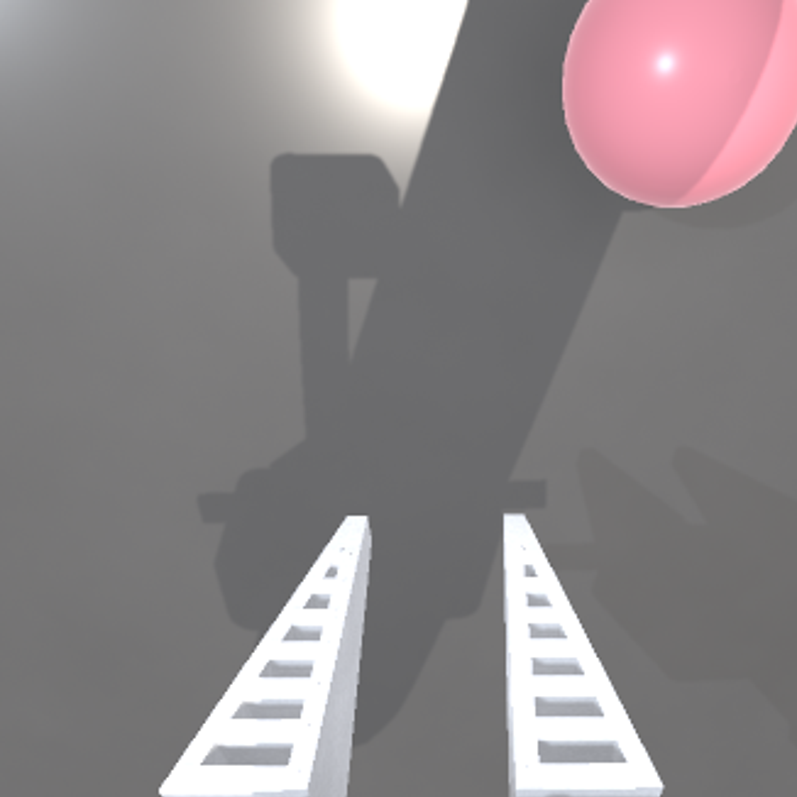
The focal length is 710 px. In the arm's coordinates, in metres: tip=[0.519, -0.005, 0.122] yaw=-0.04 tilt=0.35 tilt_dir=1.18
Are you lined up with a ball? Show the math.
Ball: pixel (685, 94)
Spot straight below the gripper: (415, 361)
Gap right in the picture ≈ 0.066 m
Gap up in the picture ≈ 0.086 m
Picture right, in the arm's axes = (cos(yaw), sin(yaw)) = (cos(-0.04), sin(-0.04)) = (0.999, -0.040)
Picture up, in the arm's axes = (-sin(yaw), cos(yaw)) = (0.040, 0.999)
Move = gap right × picture right + gap up × picture up = 0.066 × (0.999, -0.040) + 0.086 × (0.040, 0.999) = (0.069, 0.083) m
Goal = tip + move = (0.519, -0.005) + (0.069, 0.083) = (0.588, 0.078) m
Length of the move = √(0.069² + 0.083²) = 0.108 m
Lined up (within 0.02 m)? 0.108 ≥ 0.02, so no
